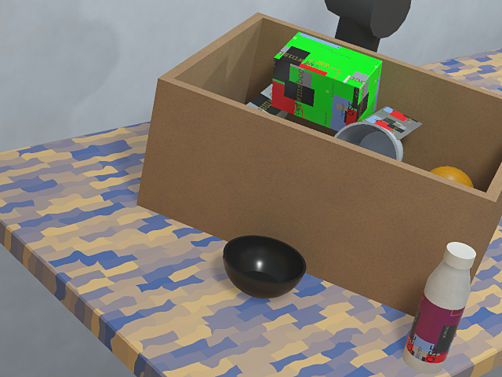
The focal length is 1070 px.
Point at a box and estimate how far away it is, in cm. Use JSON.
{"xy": [325, 82], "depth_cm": 133.1}
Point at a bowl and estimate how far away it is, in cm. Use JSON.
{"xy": [263, 265], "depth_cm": 122.2}
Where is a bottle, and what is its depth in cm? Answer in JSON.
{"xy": [440, 310], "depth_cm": 108.3}
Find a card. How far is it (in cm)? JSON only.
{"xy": [394, 122], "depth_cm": 135.8}
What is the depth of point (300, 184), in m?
1.199
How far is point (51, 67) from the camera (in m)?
1.566
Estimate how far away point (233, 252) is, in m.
1.205
